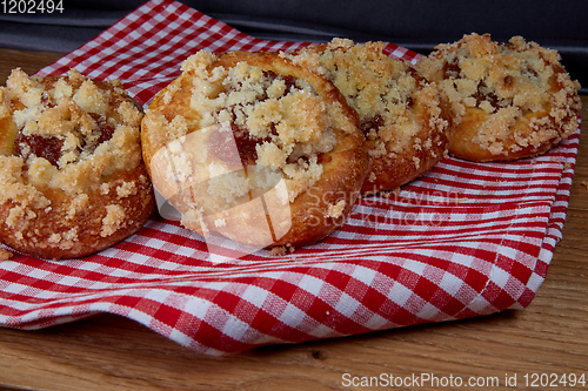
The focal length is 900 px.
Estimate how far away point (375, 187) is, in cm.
46.7
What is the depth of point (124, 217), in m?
0.428
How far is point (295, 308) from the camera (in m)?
0.383
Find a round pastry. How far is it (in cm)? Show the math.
Position in the image: (254, 149)
Opposite edges: (148, 109), (358, 189)
Apparent size = sqrt((358 - 148)**2 + (189 - 109)**2) = 225 px
Real size ~ 10.5 cm
Distance = focal length * real size / apparent size = 900 * 10.5 / 225 = 42.0 cm
